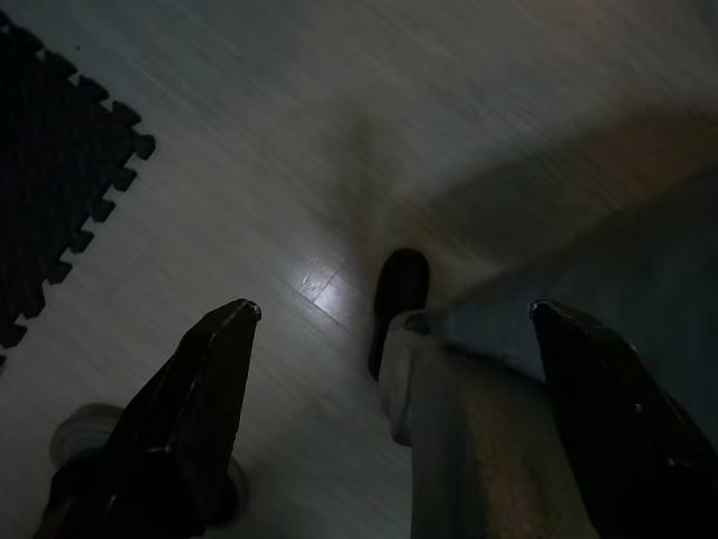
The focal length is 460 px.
Give the depth of the pale floor seen at [226, 134] relative to the camera. No need to be exact. Spell it out. Answer: sixty centimetres
quick q: the surface at [51, 101] under 40 centimetres from the cam? Answer yes or no. Answer: no
Can you tell how far the surface at [187, 476] is from the camera? No need to be exact. Spell it out. Answer: seven centimetres
How far apart, point to point, are the pale floor seen at [226, 134] and the surface at [292, 292]? No need to be exact. Spell it out. Answer: twenty-two centimetres
